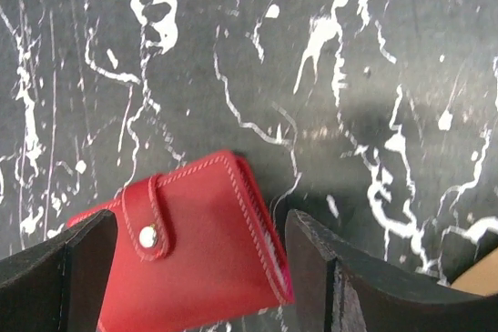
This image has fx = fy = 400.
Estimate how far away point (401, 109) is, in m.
0.170
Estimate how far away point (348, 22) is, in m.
0.174
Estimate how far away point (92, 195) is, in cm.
22.9
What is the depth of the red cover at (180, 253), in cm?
19.4
